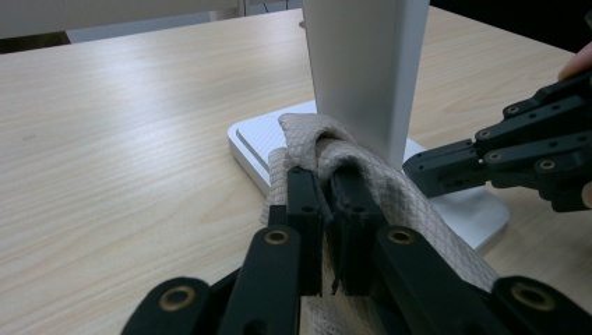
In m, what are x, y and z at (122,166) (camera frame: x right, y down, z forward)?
(-0.129, -0.001, 0.224)

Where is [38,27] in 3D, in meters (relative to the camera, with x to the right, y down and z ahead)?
(-1.056, -0.578, 1.235)

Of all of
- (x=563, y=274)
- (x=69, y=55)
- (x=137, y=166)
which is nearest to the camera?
(x=563, y=274)

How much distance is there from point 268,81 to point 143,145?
14.6 cm

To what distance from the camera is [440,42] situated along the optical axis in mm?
418

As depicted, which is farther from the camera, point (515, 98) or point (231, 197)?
point (515, 98)

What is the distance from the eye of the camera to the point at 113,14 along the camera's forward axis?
1328mm

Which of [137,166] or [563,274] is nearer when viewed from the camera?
[563,274]

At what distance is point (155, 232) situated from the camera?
0.18 m

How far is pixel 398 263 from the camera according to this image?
0.06m

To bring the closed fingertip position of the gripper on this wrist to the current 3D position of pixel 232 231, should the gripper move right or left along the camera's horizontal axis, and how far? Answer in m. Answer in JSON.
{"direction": "left", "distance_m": 0.048}

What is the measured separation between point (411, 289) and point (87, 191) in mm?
223

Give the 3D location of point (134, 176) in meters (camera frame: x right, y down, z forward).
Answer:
(-0.116, 0.006, 0.217)

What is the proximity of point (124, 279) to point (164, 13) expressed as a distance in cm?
157.7

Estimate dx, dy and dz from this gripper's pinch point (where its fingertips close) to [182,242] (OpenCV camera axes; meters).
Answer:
(-0.077, 0.036, 0.065)

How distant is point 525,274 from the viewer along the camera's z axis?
6.66 inches

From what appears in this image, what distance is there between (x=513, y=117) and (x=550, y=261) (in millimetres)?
88

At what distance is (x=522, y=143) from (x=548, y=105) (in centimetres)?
2.2

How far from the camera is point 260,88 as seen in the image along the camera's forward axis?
0.31 meters

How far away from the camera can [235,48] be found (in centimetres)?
38.9

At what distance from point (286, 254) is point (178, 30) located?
0.46m

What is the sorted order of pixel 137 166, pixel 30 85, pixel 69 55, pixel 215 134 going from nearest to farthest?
pixel 137 166 < pixel 215 134 < pixel 30 85 < pixel 69 55

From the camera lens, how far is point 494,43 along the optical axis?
42.0 centimetres

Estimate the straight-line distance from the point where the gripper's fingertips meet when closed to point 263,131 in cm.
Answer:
11.9

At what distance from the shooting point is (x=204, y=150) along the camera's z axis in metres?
0.24

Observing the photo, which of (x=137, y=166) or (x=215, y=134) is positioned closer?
(x=137, y=166)

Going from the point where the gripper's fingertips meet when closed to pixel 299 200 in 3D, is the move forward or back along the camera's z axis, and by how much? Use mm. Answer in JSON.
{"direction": "back", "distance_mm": 31}
